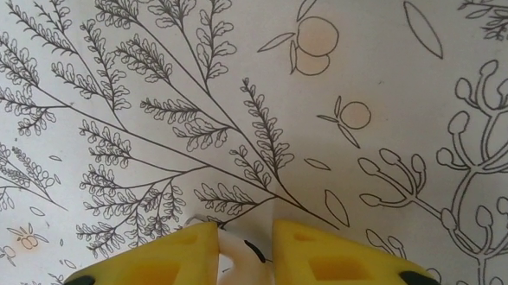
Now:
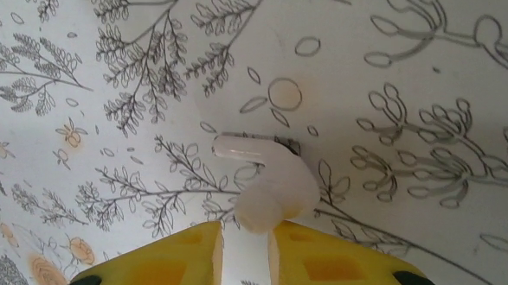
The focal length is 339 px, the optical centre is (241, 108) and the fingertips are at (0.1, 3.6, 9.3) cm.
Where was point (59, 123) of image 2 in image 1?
[14, 223]
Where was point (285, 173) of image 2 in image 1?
out of view
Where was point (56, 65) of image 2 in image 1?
[27, 175]
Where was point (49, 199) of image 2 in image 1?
out of view
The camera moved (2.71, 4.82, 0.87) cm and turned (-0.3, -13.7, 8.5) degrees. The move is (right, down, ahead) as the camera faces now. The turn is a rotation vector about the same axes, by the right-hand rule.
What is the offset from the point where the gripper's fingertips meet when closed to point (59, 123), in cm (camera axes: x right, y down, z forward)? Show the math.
In image 1: (14, 223)
Lens distortion: small
Without the rotation = (14, 223) rotated by (0.3, 13.7, -8.5) degrees = (133, 232)
Shift in y = 232 - 123 = 109 px
Pixels from centre = 232 - 108 = 124 px
Depth = (focal length * move down - pixels from centre * move ahead) / shift = (339 * 4.82 - 124 * 0.87) / 109 = (1633.98 - 107.88) / 109 = 1526.1 / 109 = 14.0 cm
Right of the camera = (x - centre x) * depth / focal length = (59 - 241) * 14.0 / 339 = -7.5 cm
Down from the camera = (y - centre y) * depth / focal length = (123 - 108) * 14.0 / 339 = 0.6 cm
Offset = (right, down, depth) - fingertips = (-7.5, 0.6, 14.0) - (0.1, 3.6, 9.3) = (-7.6, -3.0, 4.7) cm
If I closed now, would that point be between the fingertips? no
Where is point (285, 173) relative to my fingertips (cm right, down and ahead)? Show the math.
In image 1: out of view, so can't triangulate
Estimated depth ~ 9.1 cm
Right of the camera = (x - centre x) * depth / focal length = (285 - 241) * 9.1 / 339 = 1.2 cm
Down from the camera = (y - centre y) * depth / focal length = (173 - 108) * 9.1 / 339 = 1.7 cm
Offset = (right, down, depth) - fingertips = (1.2, 1.7, 9.1) - (0.1, 3.6, 9.3) = (1.1, -1.9, -0.2) cm
If I closed now, would that point be between the fingertips? maybe
